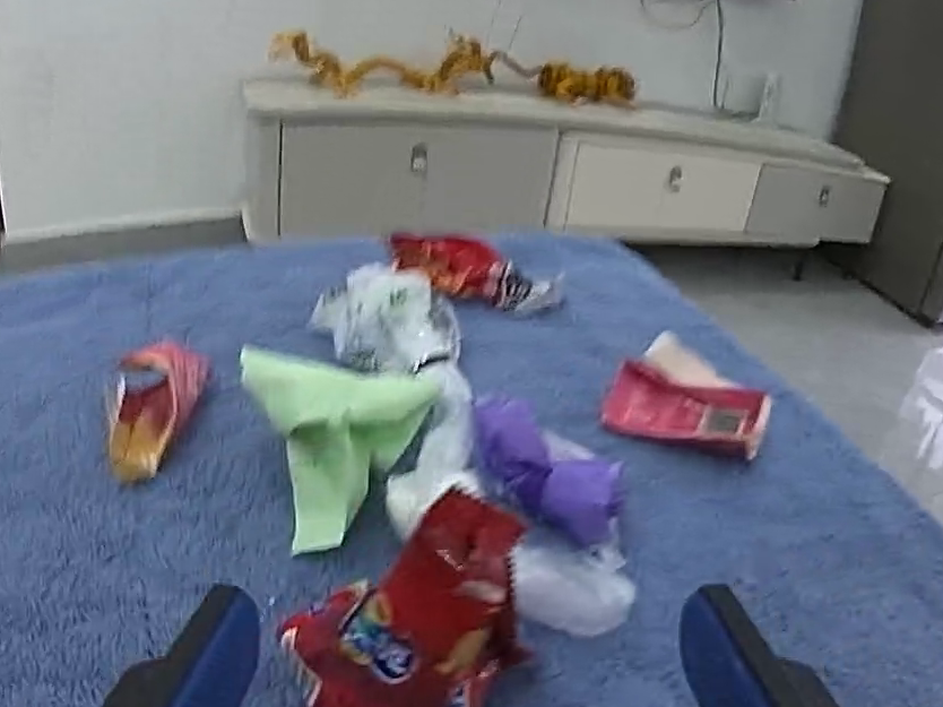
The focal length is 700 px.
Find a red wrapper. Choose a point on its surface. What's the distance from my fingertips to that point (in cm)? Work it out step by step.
Where the fingertips would meet: at (469, 587), depth ≈ 13.1 cm
Red wrapper: at (458, 265), depth ≈ 38.9 cm
Ahead = object depth - fingertip depth = 38.9 - 13.1 = 25.8 cm
Right of the fingertips ≈ -0.7 cm
Down from the fingertips ≈ -11.5 cm
Straight-line distance = sqrt(ahead^2 + right^2 + down^2) = sqrt(25.8^2 + (-0.7)^2 + (-11.5)^2) = 28.3 cm
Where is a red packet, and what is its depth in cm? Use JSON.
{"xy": [716, 417], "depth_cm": 30.8}
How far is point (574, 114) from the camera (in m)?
1.400
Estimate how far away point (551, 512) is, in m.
0.249
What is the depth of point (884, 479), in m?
0.309
